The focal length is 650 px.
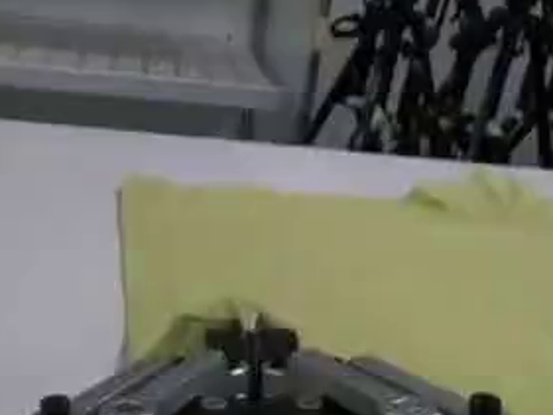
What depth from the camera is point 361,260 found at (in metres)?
0.507

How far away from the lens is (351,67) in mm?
1428

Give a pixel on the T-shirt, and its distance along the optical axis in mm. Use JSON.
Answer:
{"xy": [465, 301], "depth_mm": 476}

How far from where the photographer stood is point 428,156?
135.9 centimetres

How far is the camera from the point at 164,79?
3.560ft

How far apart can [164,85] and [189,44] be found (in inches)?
11.54

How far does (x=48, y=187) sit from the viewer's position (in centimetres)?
52.5

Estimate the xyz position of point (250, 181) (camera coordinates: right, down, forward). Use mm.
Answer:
(-25, -24, 608)

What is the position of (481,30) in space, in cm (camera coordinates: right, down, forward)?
(39.9, -35.0, 130.8)

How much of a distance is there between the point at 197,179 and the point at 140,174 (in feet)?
0.171

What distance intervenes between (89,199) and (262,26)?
92.3cm

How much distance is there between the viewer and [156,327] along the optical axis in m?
0.381

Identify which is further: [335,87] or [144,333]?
[335,87]

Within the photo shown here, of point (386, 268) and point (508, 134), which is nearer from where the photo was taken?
point (386, 268)

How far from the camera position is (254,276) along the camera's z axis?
0.456 metres

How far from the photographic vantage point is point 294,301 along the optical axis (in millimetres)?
432

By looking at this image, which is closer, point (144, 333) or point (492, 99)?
point (144, 333)

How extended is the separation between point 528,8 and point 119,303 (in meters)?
1.242
